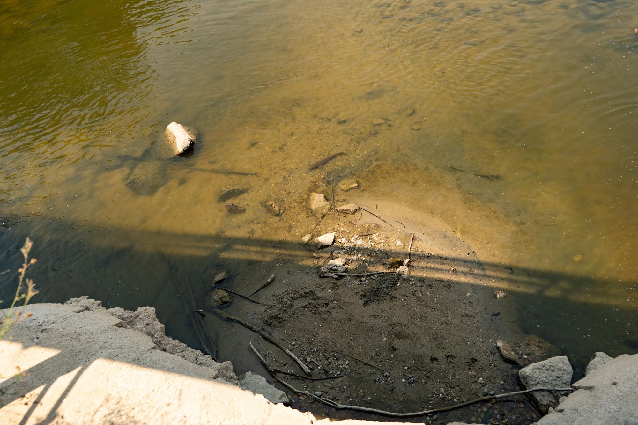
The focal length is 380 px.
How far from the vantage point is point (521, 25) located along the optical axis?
31.8 ft

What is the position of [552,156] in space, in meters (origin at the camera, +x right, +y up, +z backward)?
(4.24, 1.03, -6.92)

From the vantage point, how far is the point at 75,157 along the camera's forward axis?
8.24m

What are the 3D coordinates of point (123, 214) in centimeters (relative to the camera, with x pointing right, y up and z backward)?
(-364, -4, -707)

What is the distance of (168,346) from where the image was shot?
441cm

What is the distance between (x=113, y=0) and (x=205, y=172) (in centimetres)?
1047

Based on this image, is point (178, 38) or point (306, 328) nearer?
point (306, 328)

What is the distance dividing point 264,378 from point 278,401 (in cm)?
40

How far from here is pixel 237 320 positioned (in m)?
5.21

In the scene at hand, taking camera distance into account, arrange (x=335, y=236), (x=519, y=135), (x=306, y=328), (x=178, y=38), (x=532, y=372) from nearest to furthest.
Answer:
(x=532, y=372)
(x=306, y=328)
(x=335, y=236)
(x=519, y=135)
(x=178, y=38)

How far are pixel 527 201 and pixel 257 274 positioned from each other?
4550 mm

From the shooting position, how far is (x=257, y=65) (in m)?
10.1

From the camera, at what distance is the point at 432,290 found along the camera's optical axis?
5.11m

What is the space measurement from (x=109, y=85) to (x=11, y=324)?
27.0ft

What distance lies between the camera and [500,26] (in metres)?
9.75

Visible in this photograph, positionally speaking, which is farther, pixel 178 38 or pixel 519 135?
pixel 178 38

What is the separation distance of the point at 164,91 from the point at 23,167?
3583 millimetres

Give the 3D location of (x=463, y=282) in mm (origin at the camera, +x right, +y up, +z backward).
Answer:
(1988, -962, -5230)

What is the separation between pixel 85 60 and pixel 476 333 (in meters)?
12.1

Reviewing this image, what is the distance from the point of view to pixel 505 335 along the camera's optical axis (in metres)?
4.71

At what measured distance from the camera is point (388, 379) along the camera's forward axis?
4.34 m

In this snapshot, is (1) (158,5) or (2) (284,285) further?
(1) (158,5)

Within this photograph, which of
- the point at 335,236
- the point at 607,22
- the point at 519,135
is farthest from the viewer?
the point at 607,22
